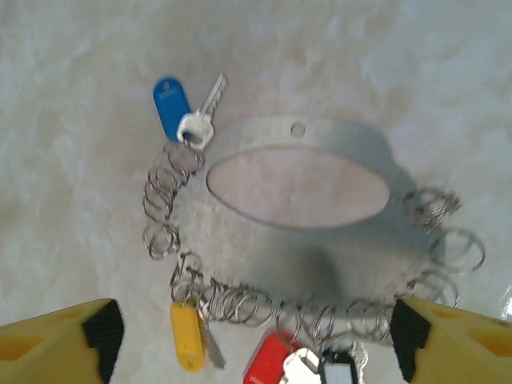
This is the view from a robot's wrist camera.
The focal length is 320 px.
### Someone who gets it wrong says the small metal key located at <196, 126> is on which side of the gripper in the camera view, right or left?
right

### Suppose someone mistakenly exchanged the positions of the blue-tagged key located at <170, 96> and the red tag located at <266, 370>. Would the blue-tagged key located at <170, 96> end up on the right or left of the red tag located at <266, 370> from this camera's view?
right

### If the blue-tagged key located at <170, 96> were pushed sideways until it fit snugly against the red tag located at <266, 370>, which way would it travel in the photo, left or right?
right

